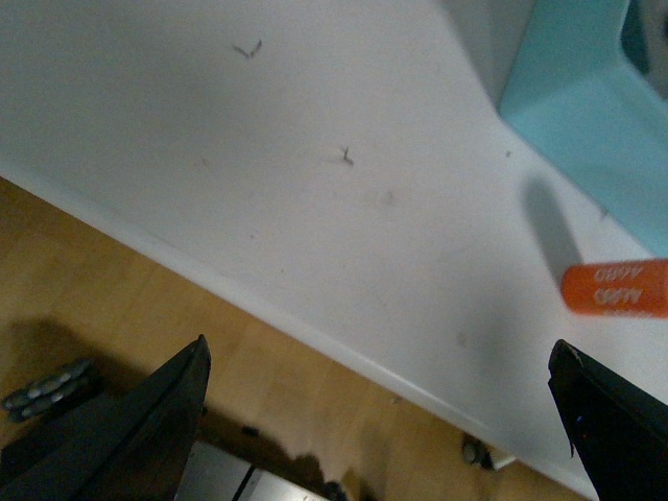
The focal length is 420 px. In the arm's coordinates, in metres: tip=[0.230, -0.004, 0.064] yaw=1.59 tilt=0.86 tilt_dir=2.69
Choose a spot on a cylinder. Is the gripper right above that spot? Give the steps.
Cylinder: pixel (618, 289)
Going straight down, the gripper lands at: (127, 341)
Gap right in the image ≈ 0.282 m
Gap up in the image ≈ 0.047 m
Image right, in the arm's axes = (cos(yaw), sin(yaw)) = (cos(1.59), sin(1.59)) = (-0.019, 1.000)
Image up, in the arm's axes = (-sin(yaw), cos(yaw)) = (-1.000, -0.019)
Move = gap right * image right + gap up * image up = 0.282 * (-0.019, 1.000) + 0.047 * (-1.000, -0.019) = (-0.052, 0.281) m
Target = tip + move = (0.230, -0.004) + (-0.052, 0.281) = (0.178, 0.277) m
Length of the move = sqrt((-0.052)^2 + 0.281^2) = 0.286 m
Lined up (within 0.02 m)? 0.286 >= 0.02, so no
